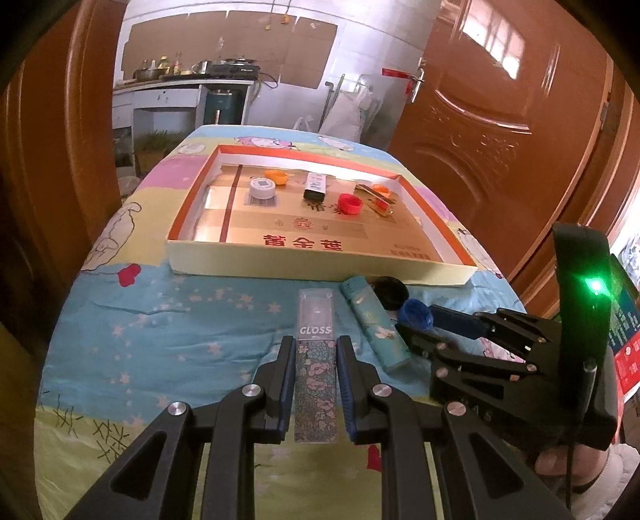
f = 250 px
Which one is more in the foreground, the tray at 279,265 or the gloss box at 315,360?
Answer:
The gloss box.
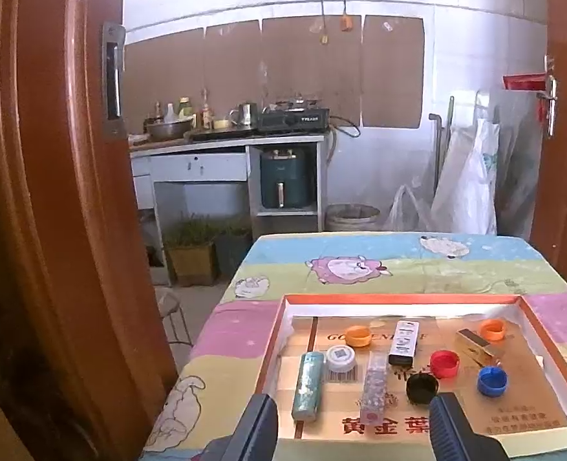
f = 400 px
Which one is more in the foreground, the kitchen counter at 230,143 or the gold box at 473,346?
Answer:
The gold box.
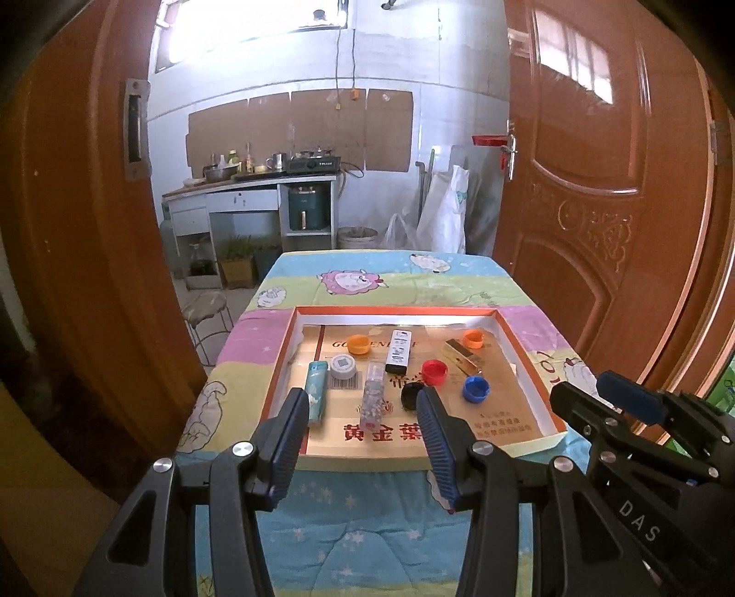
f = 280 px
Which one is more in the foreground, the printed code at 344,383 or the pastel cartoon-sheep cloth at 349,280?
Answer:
The printed code.
